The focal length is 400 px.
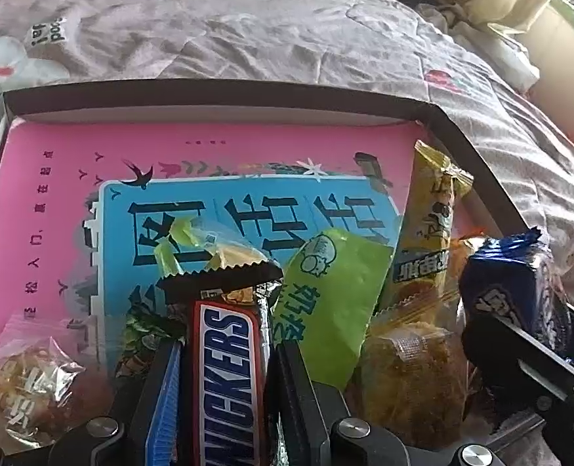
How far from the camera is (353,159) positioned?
261 millimetres

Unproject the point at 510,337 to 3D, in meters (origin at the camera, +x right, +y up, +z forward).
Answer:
(0.076, -0.034, 0.119)

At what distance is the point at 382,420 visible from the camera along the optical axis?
0.438 feet

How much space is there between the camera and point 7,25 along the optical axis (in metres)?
0.280

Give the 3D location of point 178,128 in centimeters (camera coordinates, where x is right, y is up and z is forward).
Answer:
(-6.5, 6.4, 23.5)

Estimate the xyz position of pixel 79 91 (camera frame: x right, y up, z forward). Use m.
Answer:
(-0.118, 0.084, 0.203)

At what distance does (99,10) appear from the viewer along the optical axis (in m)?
0.345

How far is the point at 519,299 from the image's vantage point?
0.405ft

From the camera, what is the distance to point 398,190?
0.254 m

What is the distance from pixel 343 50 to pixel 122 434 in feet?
1.409

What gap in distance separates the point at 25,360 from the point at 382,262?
5.47 inches

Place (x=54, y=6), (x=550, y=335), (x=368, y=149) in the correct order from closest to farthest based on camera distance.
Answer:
(x=550, y=335) < (x=368, y=149) < (x=54, y=6)

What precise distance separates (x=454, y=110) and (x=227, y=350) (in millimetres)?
355

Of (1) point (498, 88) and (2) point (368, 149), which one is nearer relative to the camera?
(2) point (368, 149)

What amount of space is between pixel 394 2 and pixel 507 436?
81.9cm

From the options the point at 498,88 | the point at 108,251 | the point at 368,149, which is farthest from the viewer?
the point at 498,88

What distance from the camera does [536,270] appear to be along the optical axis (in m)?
0.125

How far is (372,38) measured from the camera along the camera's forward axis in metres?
0.473

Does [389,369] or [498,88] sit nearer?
[389,369]

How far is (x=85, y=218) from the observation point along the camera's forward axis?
179 mm

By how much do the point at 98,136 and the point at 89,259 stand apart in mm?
85

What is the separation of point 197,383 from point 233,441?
0.75 inches

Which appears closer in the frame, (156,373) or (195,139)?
(156,373)
